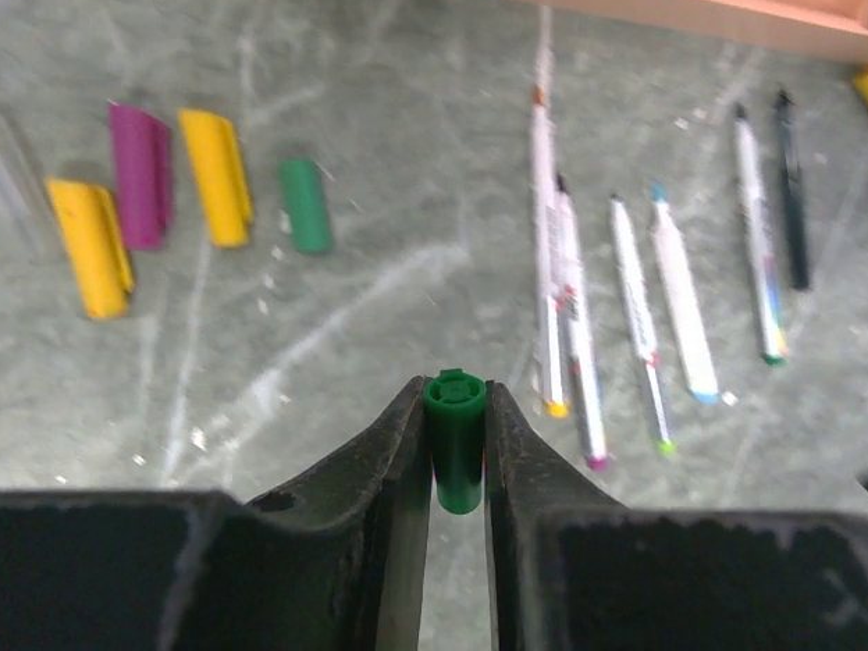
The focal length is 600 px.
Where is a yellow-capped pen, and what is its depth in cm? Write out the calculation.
Pixel: (84, 209)
Edge pixels: (75, 182), (117, 315)
Size in pixels = sqrt((117 - 75)^2 + (315 - 182)^2) = 139 px
True size ≈ 4.0 cm
Depth = focal length * true size / size in pixels = 600 * 4.0 / 139 = 17.3 cm
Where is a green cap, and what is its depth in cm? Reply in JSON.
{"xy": [452, 394], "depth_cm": 12.7}
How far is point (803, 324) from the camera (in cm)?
32.8
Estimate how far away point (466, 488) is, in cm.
13.5
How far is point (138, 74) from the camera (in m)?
0.180
